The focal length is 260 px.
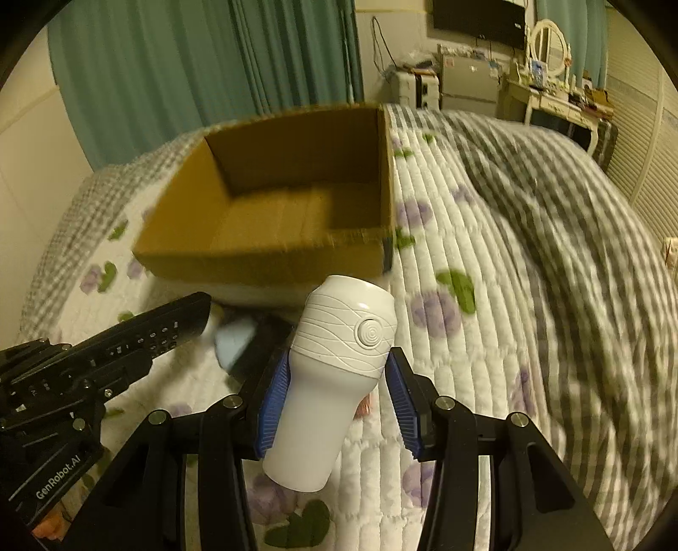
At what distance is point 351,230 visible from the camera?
11.10 inches

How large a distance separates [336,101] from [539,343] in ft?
7.30

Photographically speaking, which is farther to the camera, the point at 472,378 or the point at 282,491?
the point at 472,378

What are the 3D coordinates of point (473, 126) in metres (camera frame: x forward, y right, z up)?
(0.352, 0.236, 0.277)

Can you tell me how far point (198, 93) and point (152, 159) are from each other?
1.10 m

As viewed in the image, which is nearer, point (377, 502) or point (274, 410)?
point (274, 410)

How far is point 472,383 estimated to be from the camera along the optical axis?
0.569ft

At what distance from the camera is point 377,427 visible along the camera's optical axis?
17.8 cm

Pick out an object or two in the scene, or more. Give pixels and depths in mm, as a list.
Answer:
- soft quilt (466,339): 193 mm

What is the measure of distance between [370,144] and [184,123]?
1.38m

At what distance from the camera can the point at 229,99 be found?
4.644 feet

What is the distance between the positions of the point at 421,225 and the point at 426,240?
0.83 inches

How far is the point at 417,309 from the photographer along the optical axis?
0.22m

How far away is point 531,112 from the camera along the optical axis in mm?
1083

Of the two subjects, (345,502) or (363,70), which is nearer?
(345,502)

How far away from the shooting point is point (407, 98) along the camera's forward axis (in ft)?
4.25

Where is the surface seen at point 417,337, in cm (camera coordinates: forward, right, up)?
(20.8, 6.6, -4.4)

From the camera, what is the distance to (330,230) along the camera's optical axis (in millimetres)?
287
